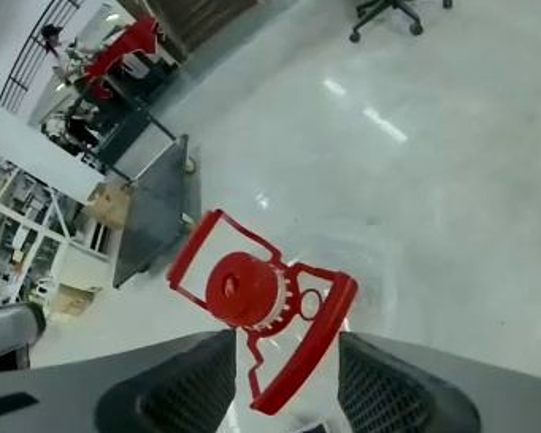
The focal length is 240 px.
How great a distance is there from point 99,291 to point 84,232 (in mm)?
676

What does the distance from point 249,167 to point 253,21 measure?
1748 mm

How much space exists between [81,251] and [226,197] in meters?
1.419

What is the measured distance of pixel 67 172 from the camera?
5.669ft

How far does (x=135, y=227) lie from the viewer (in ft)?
4.253

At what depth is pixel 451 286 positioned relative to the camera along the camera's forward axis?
0.485 m

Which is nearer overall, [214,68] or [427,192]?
[427,192]

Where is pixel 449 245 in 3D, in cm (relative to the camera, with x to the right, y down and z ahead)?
(46.5, 7.4, 52.7)

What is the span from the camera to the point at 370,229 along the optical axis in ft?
2.241

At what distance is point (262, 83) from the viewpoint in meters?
1.653

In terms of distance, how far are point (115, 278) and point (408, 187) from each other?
4.708 feet

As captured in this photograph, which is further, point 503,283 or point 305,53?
point 305,53

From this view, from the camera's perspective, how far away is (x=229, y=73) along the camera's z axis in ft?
5.327

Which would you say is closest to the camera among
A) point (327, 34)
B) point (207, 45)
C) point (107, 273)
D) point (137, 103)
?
point (137, 103)

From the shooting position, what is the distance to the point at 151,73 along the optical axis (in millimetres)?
3018

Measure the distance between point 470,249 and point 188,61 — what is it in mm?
3439

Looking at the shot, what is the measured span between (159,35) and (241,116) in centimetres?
194.9

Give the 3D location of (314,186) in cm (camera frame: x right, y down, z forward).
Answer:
(16.7, -11.4, 89.1)

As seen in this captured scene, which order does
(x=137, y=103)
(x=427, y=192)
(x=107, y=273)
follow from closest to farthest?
(x=427, y=192), (x=137, y=103), (x=107, y=273)

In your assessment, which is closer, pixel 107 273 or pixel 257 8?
pixel 107 273

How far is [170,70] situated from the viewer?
9.747 feet

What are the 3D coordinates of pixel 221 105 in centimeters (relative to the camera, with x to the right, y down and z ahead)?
(-39.5, -87.7, 178.9)

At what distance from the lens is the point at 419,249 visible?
1.871 feet
